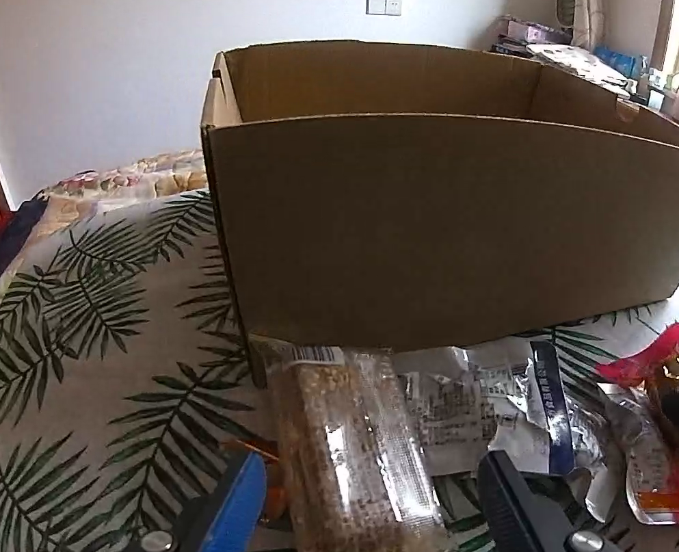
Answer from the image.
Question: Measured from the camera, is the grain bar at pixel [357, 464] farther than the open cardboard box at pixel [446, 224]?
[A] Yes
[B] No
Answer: B

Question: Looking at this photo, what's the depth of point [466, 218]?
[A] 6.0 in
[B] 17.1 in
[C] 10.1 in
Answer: A

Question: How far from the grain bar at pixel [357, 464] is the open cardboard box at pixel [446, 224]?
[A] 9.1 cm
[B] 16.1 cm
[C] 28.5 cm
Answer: A

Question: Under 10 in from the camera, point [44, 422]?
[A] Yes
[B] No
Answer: A

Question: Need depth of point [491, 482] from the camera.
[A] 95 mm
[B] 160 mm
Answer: A

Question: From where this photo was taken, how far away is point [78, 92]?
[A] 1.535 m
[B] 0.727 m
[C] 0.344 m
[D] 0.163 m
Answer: A

